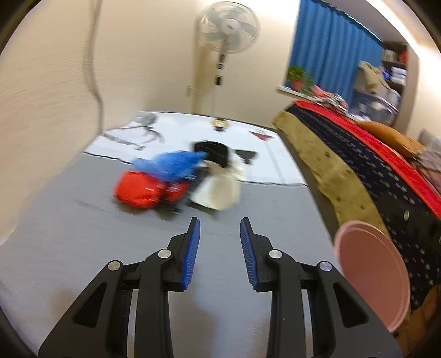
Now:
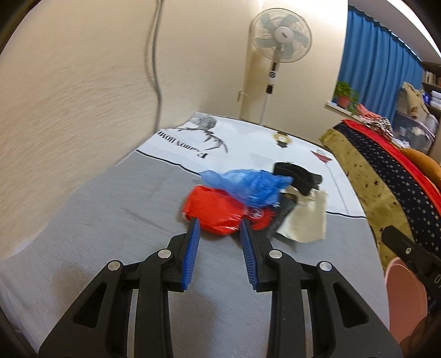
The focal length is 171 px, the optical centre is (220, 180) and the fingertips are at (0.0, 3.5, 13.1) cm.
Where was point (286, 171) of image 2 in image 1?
[203, 148]
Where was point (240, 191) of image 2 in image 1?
[157, 169]
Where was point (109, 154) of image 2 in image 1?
[62, 157]
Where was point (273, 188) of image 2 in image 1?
[186, 163]
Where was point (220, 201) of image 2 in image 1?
[142, 180]
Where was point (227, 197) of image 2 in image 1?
[147, 176]
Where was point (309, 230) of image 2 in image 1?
[225, 197]
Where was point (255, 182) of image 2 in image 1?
[169, 160]
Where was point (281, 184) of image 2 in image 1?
[196, 159]
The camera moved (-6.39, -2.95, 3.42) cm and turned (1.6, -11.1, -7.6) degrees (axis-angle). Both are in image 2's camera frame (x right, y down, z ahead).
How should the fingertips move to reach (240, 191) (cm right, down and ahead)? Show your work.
In image 1: (157, 169)
Lens distortion: too large to triangulate
Depth by eye ≈ 20.0 cm
Right of the camera = (x − centre x) × depth / focal length = (240 − 220) × 20.0 / 171 = 2.3 cm
Down from the camera = (y − centre y) × depth / focal length = (191 − 180) × 20.0 / 171 = 1.3 cm
Offset = (right, down, depth) − fingertips = (2.3, 1.3, 20.0) − (0.0, 3.5, 13.1) = (2.3, -2.2, 6.9) cm
Would closing now pinch that exact spot? no
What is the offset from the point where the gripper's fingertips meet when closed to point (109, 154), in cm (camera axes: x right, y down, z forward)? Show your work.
In image 1: (62, 157)
Lens distortion: too large to triangulate
Depth by eye ≈ 23.8 cm
Right of the camera ≈ -18.4 cm
Down from the camera ≈ -4.3 cm
Offset = (right, down, depth) − fingertips = (-18.4, -4.3, 23.8) − (0.0, 3.5, 13.1) = (-18.4, -7.8, 10.7) cm
Would closing now pinch that exact spot? no
